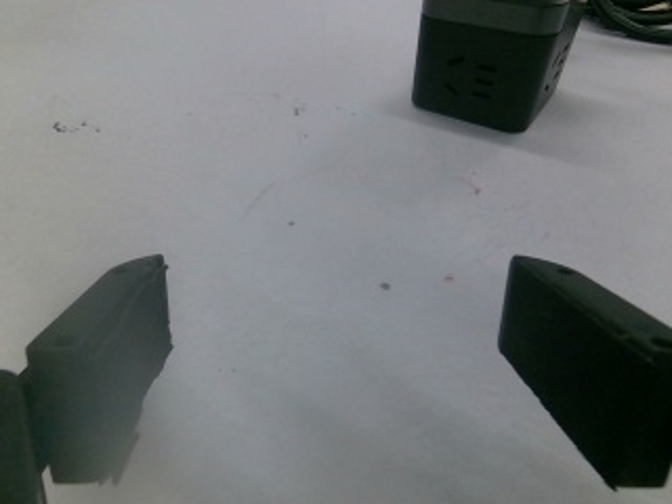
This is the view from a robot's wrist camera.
Q: which one closer to camera, pixel x=309, y=36 or the cube at pixel x=488, y=64?
A: the cube at pixel x=488, y=64
Q: which is deeper pixel x=133, y=391 or pixel x=549, y=57
A: pixel x=549, y=57
Q: Find the distance between pixel x=467, y=425 and the camera.
A: 0.122m
Q: Which of these is closer to the viewer: pixel x=141, y=292 or pixel x=484, y=221?
A: pixel x=141, y=292
Q: Please compute the straight-line distance between the cube at pixel x=488, y=64 and pixel x=484, y=221.
A: 0.077m
Q: how far away is pixel x=9, y=236 from the camera in this shot
A: 0.174m
